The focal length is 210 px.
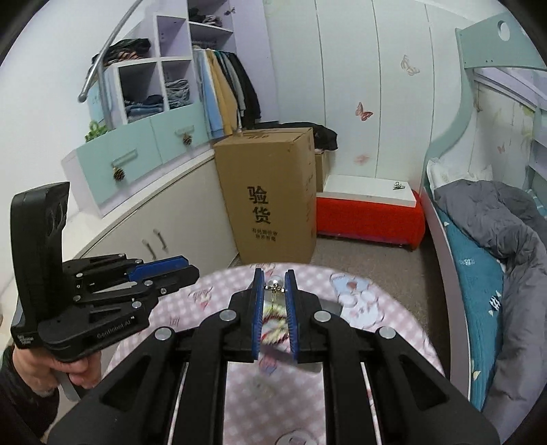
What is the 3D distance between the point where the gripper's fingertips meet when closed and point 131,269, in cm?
12.9

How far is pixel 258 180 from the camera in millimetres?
982

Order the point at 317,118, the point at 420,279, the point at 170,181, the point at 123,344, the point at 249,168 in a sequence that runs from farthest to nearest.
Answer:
the point at 317,118 > the point at 420,279 > the point at 249,168 > the point at 170,181 > the point at 123,344

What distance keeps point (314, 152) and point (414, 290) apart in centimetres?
102.1

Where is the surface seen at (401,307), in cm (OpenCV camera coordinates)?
(22.5, 14.6, 29.7)

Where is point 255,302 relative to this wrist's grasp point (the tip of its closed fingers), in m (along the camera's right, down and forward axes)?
(-0.009, -0.002, -0.042)

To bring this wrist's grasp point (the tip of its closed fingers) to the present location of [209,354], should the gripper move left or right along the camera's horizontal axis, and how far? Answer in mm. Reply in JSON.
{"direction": "left", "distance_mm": 21}

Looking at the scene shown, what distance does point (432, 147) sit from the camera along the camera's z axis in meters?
1.085

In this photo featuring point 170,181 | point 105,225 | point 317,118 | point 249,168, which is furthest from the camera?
point 317,118

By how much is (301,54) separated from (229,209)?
1.157 metres

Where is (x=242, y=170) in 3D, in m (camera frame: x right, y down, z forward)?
(-0.147, -0.254, 0.983)

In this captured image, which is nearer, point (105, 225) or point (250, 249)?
point (105, 225)

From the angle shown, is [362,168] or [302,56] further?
[362,168]

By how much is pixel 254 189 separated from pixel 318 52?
1050 millimetres

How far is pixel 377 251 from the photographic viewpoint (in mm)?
1337

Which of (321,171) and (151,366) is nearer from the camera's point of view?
(151,366)

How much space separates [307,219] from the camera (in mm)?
1086

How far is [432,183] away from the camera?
41.78 inches

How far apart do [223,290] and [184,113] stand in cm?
90.5

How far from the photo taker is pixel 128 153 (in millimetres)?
661

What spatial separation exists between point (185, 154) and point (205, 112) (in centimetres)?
26.8

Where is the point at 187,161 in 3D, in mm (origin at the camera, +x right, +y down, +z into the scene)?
(-438, -323, 993)

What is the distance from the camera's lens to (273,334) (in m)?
0.300

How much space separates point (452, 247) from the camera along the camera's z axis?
0.728 meters

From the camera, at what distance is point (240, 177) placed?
3.320 feet

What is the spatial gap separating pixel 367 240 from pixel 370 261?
208 millimetres

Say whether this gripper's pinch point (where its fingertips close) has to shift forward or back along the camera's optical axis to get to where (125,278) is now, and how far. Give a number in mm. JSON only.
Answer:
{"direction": "forward", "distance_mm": 26}
